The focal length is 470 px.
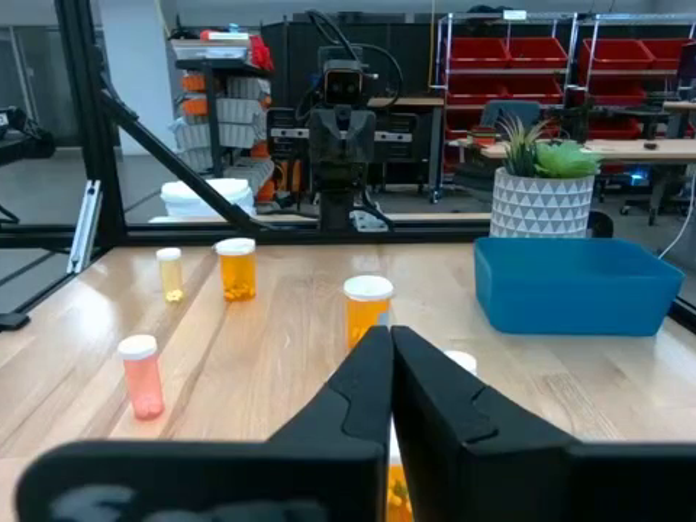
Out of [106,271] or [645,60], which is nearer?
[106,271]

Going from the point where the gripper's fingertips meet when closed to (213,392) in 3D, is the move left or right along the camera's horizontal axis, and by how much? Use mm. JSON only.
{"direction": "left", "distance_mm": 120}

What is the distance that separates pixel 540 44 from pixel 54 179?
4.395 meters

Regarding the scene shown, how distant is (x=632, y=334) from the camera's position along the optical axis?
18.52 inches

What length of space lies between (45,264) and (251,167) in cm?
240.6

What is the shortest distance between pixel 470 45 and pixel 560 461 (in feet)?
13.549

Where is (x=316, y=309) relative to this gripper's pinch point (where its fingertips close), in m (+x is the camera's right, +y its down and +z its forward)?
(-0.045, 0.036, 0.426)

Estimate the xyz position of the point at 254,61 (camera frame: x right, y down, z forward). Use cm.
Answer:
(-56.2, -119.3, 280.3)

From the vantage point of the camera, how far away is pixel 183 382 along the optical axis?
40.2 cm

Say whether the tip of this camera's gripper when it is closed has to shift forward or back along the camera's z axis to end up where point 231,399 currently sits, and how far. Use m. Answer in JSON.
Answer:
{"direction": "forward", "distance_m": 0.269}

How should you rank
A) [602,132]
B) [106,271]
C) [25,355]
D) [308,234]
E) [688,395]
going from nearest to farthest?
[688,395], [25,355], [106,271], [308,234], [602,132]

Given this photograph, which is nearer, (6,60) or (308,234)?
(308,234)

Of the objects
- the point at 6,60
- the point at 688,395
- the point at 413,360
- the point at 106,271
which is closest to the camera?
the point at 413,360

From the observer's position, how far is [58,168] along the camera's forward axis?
4473 millimetres

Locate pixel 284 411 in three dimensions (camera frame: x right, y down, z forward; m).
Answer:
(-0.049, 0.117, 0.365)

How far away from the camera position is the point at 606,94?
3.792 metres

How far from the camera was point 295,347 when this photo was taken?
0.458 metres

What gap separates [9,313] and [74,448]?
0.591m

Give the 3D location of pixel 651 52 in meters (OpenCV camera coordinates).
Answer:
(2.379, -1.629, 3.691)

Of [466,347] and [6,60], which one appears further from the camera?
[6,60]

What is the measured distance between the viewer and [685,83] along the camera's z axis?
11.863 ft

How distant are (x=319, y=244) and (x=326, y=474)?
0.727 m

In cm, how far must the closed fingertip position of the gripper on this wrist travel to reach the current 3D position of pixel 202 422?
28.9

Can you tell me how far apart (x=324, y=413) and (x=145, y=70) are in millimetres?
4872

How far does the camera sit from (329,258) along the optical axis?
2.274 ft

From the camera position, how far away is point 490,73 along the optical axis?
369.6cm

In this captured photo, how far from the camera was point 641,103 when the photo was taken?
3.722 metres
